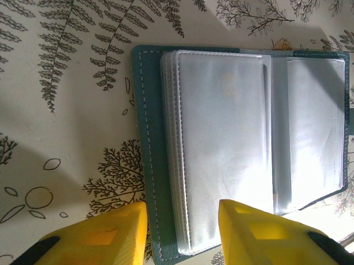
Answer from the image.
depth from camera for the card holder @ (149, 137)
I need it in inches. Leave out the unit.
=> 3.8
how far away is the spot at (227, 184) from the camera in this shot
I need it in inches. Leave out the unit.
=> 4.3
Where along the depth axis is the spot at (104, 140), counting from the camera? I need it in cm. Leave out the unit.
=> 9.2
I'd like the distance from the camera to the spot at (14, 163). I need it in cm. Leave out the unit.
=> 7.9
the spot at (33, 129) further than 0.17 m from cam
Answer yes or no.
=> no
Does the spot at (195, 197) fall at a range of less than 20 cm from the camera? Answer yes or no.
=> yes
